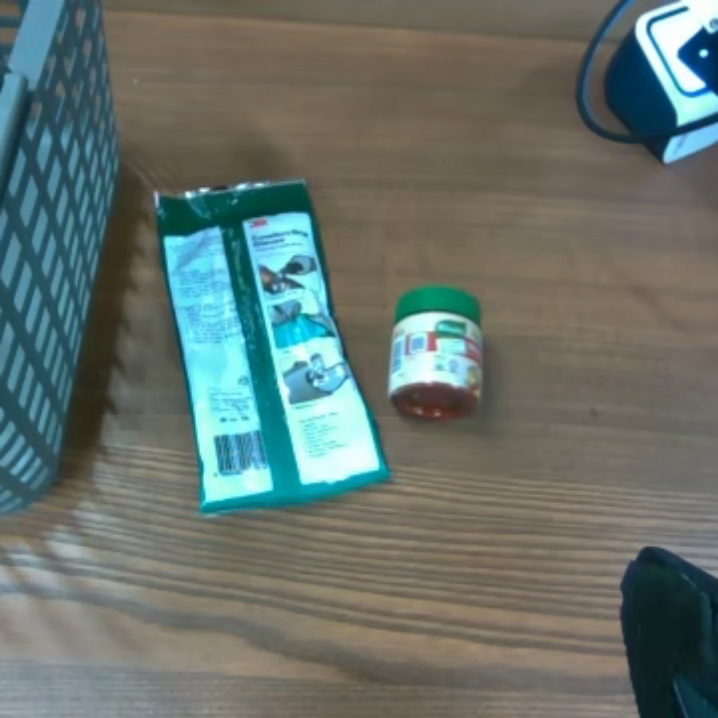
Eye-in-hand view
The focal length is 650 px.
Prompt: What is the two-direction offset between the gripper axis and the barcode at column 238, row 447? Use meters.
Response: 0.035 meters left, 0.193 meters down.

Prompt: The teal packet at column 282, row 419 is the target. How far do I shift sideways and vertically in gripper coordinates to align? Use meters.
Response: 0.004 meters left, 0.181 meters down.

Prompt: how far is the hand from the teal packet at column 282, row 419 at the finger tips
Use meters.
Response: Roughly 0.389 meters.

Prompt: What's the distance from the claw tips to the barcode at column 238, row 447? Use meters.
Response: Roughly 0.380 meters.

